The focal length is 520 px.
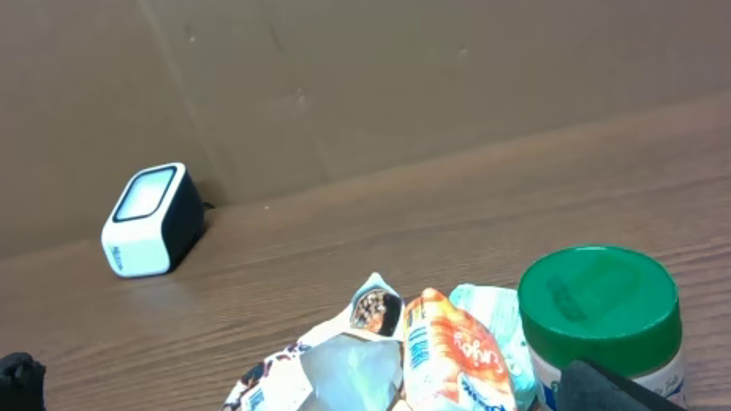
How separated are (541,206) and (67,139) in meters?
0.623

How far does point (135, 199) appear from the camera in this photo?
59.7 cm

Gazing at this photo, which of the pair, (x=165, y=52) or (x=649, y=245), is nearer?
(x=649, y=245)

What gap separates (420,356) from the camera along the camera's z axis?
260 millimetres

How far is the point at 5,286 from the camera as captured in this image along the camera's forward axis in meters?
0.676

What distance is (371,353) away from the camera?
29.8cm

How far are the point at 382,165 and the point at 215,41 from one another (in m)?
0.250

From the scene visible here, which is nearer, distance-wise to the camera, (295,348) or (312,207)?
(295,348)

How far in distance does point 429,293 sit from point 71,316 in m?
0.450

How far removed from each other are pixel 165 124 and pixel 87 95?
11.3 centimetres

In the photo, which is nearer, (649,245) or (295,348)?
(295,348)

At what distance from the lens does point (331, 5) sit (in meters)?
0.557

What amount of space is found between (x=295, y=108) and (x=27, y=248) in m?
0.545

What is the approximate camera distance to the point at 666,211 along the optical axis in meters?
0.419

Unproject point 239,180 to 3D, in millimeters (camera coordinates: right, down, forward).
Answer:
(-171, -33, 681)

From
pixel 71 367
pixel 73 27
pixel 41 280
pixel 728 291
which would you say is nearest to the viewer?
pixel 728 291

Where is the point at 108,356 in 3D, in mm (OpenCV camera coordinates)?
(-242, 142, 462)

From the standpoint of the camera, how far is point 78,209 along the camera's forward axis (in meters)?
0.745

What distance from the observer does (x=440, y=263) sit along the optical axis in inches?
17.52

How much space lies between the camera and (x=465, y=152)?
2.028ft

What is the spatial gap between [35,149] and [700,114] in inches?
32.52

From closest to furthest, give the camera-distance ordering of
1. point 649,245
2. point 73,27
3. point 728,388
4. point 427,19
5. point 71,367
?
1. point 728,388
2. point 649,245
3. point 71,367
4. point 427,19
5. point 73,27

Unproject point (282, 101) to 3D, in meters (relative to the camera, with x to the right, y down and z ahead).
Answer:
(-0.102, -0.127, 0.618)
